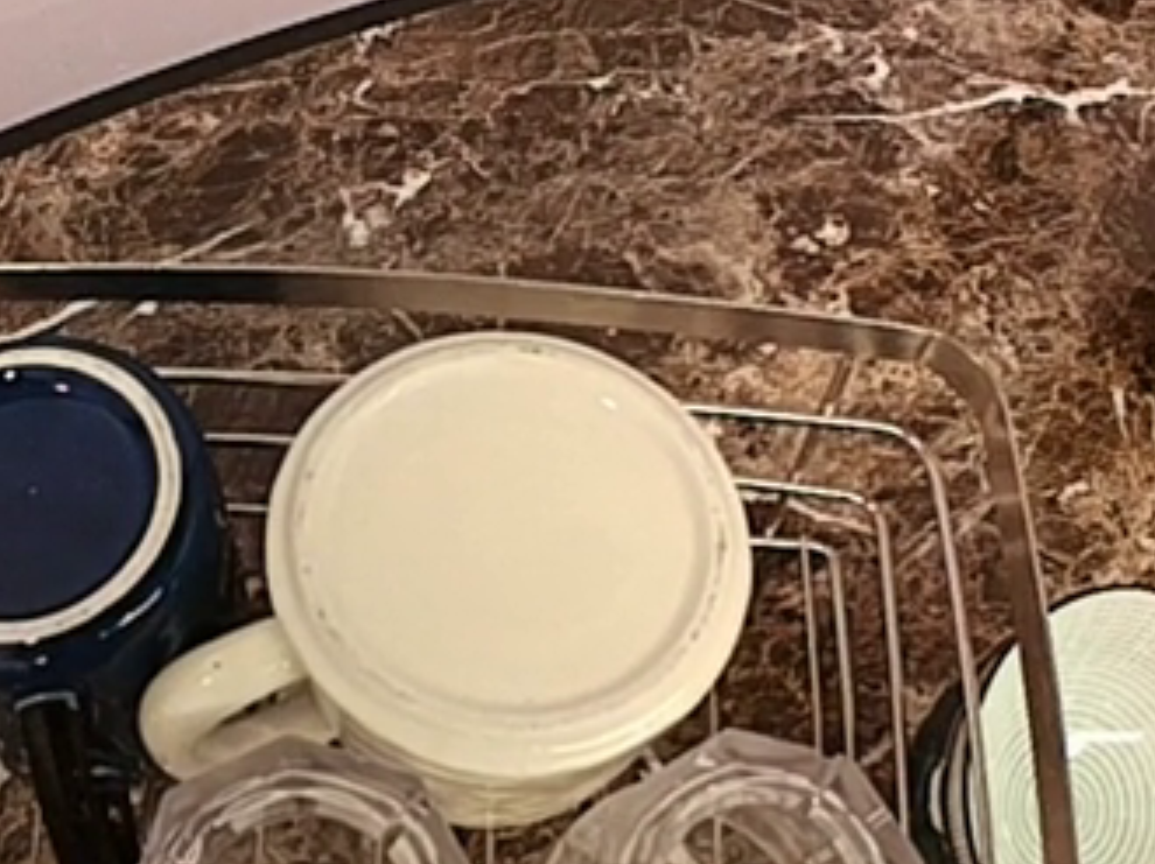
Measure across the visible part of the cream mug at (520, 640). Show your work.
Actual size ≈ 9.2 cm
Opposite edges: (275, 495), (666, 727)
Size in pixels = √((666 - 275)² + (727 - 495)²) = 455 px
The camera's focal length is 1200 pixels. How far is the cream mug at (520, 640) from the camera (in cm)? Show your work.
Distance = focal length × actual size / size in pixels = 1200 × 9.2 / 455 = 24.3 cm
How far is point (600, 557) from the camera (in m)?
0.243
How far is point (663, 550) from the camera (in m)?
0.245
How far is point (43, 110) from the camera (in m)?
0.438
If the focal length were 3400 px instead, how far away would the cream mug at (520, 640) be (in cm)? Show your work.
Distance = focal length × actual size / size in pixels = 3400 × 9.2 / 455 = 68.7 cm
